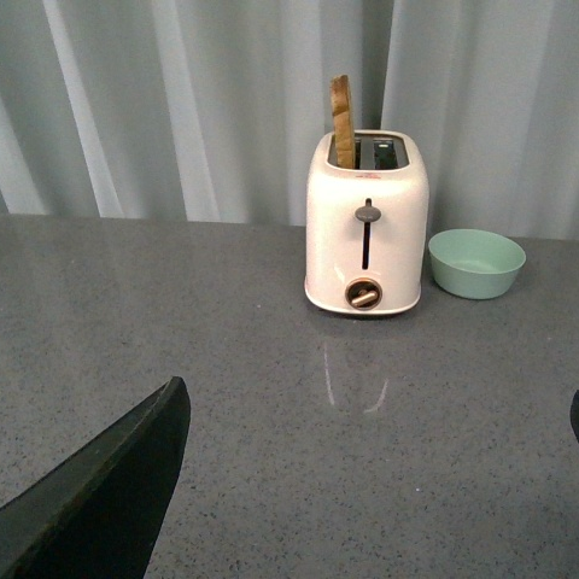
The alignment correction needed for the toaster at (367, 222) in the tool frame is 24mm right and 99mm down.
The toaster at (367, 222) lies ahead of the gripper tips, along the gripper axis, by 355mm.
